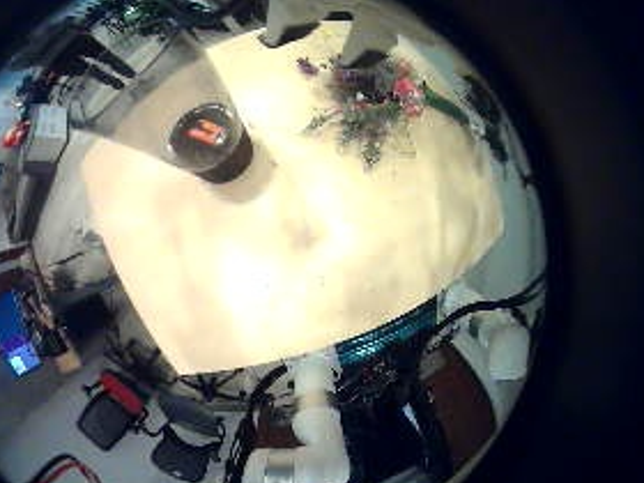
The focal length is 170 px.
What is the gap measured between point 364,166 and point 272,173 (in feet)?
0.558

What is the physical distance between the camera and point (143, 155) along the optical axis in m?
0.220

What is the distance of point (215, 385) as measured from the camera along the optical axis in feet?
2.992

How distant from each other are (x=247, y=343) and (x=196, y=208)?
1.039 ft

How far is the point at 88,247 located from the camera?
1.704ft

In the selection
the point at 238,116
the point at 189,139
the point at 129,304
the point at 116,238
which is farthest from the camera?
the point at 129,304

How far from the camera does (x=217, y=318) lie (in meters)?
0.294

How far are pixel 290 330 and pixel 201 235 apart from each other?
0.270 metres

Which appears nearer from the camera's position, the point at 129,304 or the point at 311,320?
the point at 311,320

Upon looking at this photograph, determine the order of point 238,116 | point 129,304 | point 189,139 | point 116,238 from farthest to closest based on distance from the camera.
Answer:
point 129,304, point 116,238, point 238,116, point 189,139

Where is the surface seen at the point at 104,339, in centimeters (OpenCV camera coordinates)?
(-224.9, 108.7, 61.9)

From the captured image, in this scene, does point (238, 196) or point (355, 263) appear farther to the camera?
point (355, 263)

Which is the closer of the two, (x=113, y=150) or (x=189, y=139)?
(x=189, y=139)

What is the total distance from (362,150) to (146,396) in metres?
2.052

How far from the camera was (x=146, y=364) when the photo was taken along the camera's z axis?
77.2cm

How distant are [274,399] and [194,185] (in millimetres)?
1738

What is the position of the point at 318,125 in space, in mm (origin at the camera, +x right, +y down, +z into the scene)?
(12, -198, 283)

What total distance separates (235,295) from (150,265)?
0.715ft

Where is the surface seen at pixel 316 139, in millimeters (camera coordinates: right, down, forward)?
(4, -185, 308)

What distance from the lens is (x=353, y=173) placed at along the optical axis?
328 millimetres

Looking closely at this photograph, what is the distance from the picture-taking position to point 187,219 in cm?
26.2

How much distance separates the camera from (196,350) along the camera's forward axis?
0.289 meters

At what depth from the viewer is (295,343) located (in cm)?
34.0
